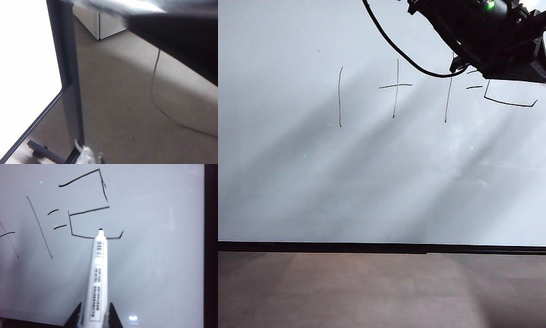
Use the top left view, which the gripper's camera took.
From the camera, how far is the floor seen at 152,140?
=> I'd estimate 105.1 centimetres.
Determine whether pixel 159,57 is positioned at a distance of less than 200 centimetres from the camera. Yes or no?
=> yes
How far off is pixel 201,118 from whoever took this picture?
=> It's roughly 112.7 centimetres from the lens.
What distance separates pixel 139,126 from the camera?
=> 109.2 centimetres.
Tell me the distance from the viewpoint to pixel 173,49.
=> Roughly 13.5 centimetres from the viewpoint.
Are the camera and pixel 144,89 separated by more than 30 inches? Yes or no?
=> yes
